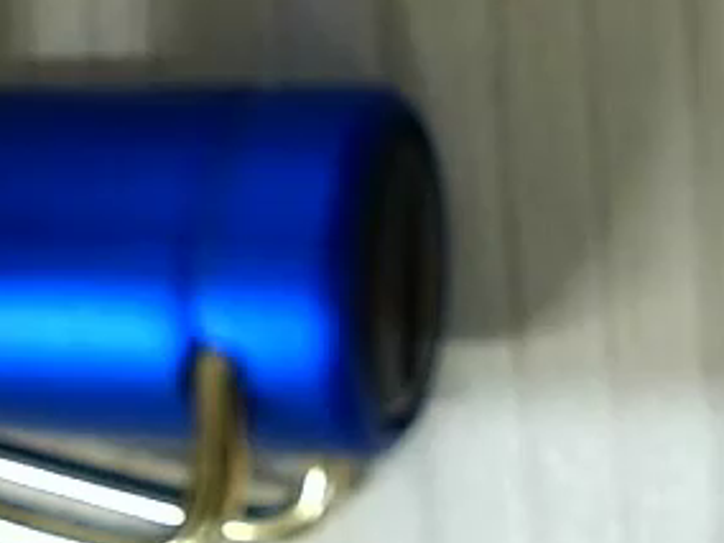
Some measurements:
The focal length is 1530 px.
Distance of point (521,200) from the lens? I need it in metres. The distance between the lens and point (521,200) is 0.053 m.
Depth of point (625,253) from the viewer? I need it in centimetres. In camera coordinates, point (625,253) has a depth of 5.2 cm.
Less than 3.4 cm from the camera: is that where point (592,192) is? no
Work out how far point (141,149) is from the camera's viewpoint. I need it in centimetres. In this image, the depth of point (141,149) is roughly 4.9 cm.
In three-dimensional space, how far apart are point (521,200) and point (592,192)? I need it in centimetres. The vector from point (521,200) to point (592,192) has a length of 0.3 cm.
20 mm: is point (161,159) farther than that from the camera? yes
